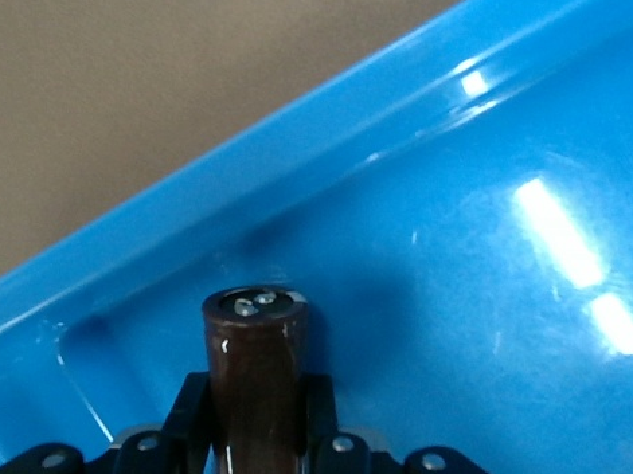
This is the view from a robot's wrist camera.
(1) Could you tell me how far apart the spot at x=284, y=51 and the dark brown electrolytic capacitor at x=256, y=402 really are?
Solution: 9.5 centimetres
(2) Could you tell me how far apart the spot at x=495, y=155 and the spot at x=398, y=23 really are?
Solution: 4.3 centimetres
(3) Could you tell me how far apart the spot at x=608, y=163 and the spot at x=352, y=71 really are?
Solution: 7.5 centimetres
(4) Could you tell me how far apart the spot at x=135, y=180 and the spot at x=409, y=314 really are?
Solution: 9.2 centimetres
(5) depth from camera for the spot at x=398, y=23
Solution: 13.8 centimetres
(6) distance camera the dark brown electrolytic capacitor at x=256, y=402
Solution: 13.5 centimetres
